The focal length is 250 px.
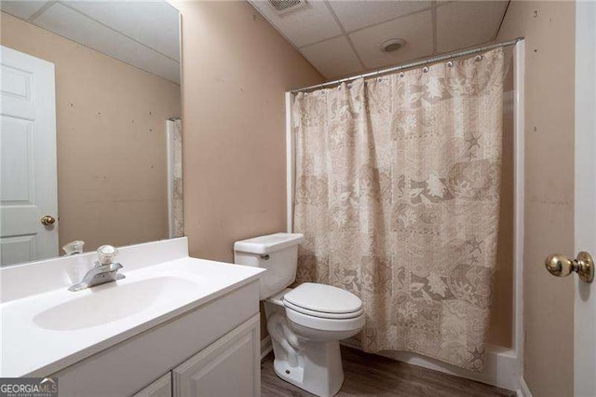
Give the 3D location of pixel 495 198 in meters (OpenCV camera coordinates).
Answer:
(1.04, 0.00, 1.33)

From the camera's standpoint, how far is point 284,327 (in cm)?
156

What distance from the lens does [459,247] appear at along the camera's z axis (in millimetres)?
1409

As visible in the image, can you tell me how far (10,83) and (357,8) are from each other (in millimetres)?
1712

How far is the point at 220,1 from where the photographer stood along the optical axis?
140cm

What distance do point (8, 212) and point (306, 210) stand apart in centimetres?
146

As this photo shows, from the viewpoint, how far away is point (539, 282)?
3.73 ft

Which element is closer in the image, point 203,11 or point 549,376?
point 549,376

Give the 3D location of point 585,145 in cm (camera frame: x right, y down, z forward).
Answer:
(58, -11, 51)

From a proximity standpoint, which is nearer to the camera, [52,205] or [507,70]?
[52,205]

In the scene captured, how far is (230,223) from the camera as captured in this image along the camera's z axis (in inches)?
57.0

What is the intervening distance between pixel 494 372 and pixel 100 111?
2.28 meters

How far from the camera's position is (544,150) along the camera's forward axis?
1.08 meters

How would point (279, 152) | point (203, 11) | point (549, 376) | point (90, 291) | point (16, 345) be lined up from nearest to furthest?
point (16, 345) < point (90, 291) < point (549, 376) < point (203, 11) < point (279, 152)

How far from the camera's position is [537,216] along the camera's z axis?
115 cm

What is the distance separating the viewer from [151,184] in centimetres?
110

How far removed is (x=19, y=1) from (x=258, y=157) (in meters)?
1.13

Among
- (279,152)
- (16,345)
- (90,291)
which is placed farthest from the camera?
(279,152)

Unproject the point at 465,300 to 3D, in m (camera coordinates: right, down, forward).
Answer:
(0.92, 0.56, 1.40)

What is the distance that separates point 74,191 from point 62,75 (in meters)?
0.38

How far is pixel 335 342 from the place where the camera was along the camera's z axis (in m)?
1.41

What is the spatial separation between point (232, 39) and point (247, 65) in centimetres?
16

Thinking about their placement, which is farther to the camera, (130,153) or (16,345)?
(130,153)
